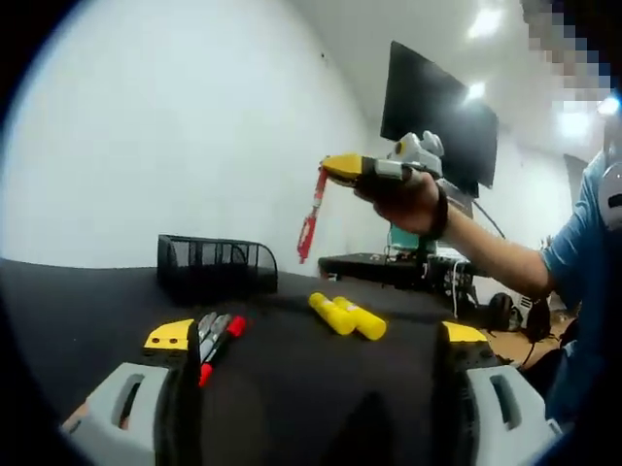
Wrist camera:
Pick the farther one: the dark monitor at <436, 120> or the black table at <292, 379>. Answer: the dark monitor
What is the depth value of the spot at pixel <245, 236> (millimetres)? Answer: 762 mm
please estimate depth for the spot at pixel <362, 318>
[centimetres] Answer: 24.6 cm
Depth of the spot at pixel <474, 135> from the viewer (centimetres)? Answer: 53.6 cm
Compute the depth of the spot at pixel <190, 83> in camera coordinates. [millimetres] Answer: 436 mm
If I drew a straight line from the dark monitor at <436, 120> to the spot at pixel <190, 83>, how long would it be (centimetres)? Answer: 79.6 cm
